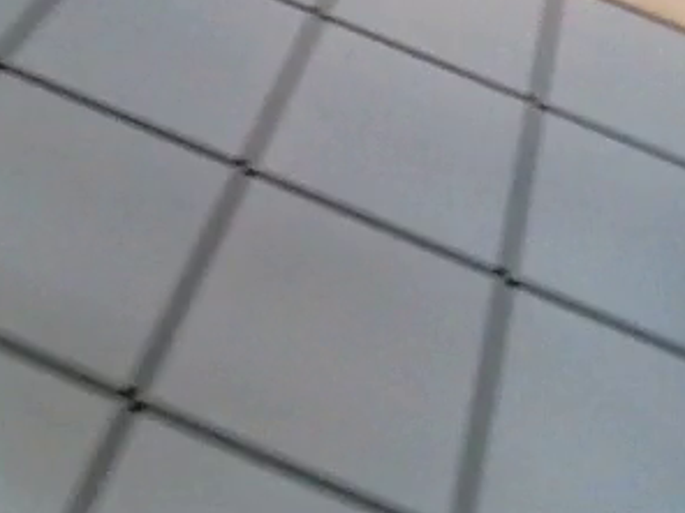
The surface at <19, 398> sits 249 mm from the camera.
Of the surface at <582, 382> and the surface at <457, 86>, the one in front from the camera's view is the surface at <582, 382>.
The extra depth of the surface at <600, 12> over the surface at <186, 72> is 108 mm.
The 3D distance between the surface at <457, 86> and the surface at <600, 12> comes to 112 mm.
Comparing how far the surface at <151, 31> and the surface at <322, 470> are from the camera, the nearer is the surface at <322, 470>.
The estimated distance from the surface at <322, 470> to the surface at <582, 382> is 99 mm.
